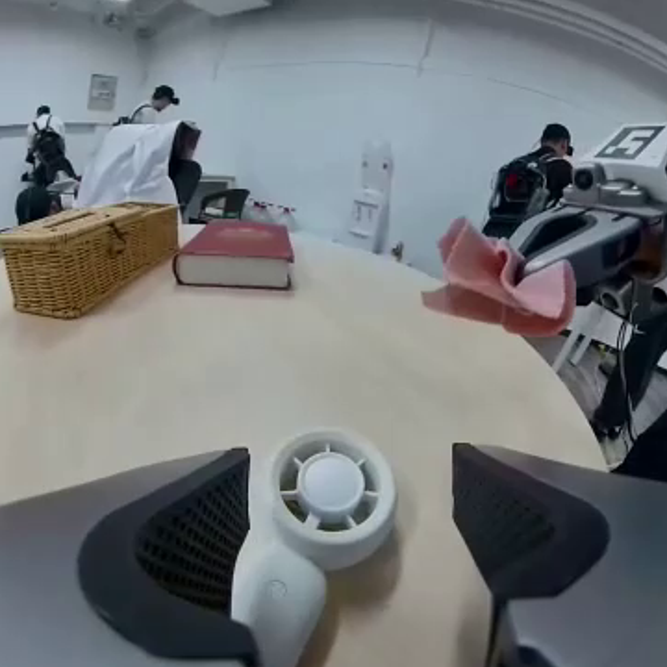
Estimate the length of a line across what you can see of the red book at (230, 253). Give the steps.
Physical span ≈ 16.8 cm
Opposite edges: (178, 252), (293, 255)
Span in the image = √((293 − 178)² + (255 − 252)²) = 115 px
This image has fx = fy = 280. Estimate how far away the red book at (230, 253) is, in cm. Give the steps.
Depth = focal length × physical span / span in the image = 280 × 16.8 / 115 = 40.9 cm
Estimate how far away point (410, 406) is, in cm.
25.0
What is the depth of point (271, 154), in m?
2.859
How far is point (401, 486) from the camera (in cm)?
17.6
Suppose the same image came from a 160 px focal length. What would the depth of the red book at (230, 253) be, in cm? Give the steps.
Depth = focal length × physical span / span in the image = 160 × 16.8 / 115 = 23.4 cm
